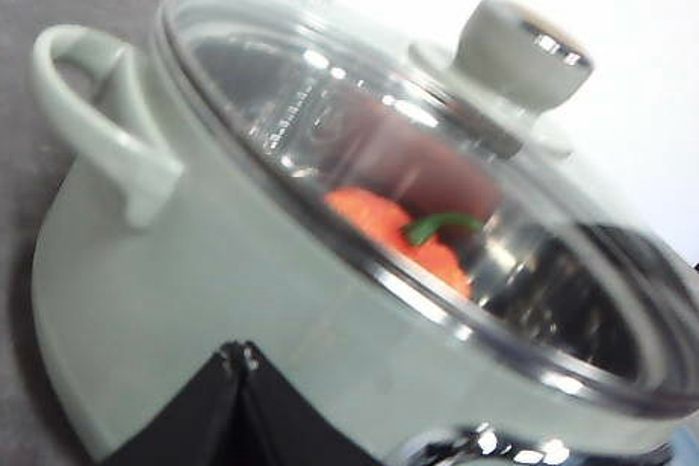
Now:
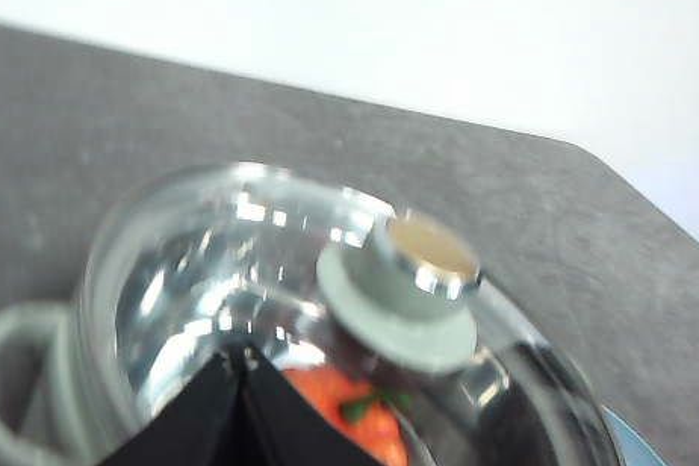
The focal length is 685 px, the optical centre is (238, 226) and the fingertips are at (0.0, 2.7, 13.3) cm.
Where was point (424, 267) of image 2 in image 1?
[545, 35]
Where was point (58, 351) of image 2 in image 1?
[127, 73]
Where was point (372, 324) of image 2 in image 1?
[479, 93]
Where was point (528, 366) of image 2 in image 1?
[590, 242]
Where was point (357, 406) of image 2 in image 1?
[422, 227]
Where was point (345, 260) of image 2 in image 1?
[442, 52]
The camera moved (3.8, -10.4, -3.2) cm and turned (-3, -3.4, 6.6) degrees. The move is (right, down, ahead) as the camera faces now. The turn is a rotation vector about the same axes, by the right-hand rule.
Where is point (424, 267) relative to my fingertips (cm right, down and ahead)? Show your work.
Match in image 1: (545, 35)
Lens distortion: small
Corrected for the turn = (545, 35) rotated by (3, 3.4, -6.6) degrees = (574, -49)
Parallax in y = -49 - 267 = -316 px
Pixels from centre = -49 - 226 = -275 px
Depth = (focal length * move down - pixels from centre * move ahead) / parallax = (685 * (-10.4) - (-275) * (-3.2)) / (-316) = (-7124 - 880) / (-316) = -8004 / (-316) = 25.3 cm
Right of the camera = (x - centre x) * depth / focal length = (424 - 238) * 25.3 / 685 = 6.9 cm
Down from the camera = (y - centre y) * depth / focal length = (267 - 226) * 25.3 / 685 = 1.5 cm
Offset = (right, down, depth) - fingertips = (6.9, 1.5, 25.3) - (0.0, 2.7, 13.3) = (6.9, -1.2, 12.0) cm
Would closing now pinch that exact spot? no
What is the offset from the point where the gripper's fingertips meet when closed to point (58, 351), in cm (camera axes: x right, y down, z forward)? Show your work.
Match in image 1: (127, 73)
Lens distortion: small
Corrected for the turn = (127, 73) rotated by (3, 3.4, -6.6) degrees = (148, 48)
Parallax in y = 48 - 351 = -303 px
Pixels from centre = 48 - 226 = -178 px
Depth = (focal length * move down - pixels from centre * move ahead) / parallax = (685 * (-10.4) - (-178) * (-3.2)) / (-303) = (-7124 - 569.6) / (-303) = -7693.6 / (-303) = 25.4 cm
Right of the camera = (x - centre x) * depth / focal length = (58 - 238) * 25.4 / 685 = -6.7 cm
Down from the camera = (y - centre y) * depth / focal length = (351 - 226) * 25.4 / 685 = 4.6 cm
Offset = (right, down, depth) - fingertips = (-6.7, 4.6, 25.4) - (0.0, 2.7, 13.3) = (-6.7, 1.9, 12.1) cm
Would closing now pinch that exact spot? no
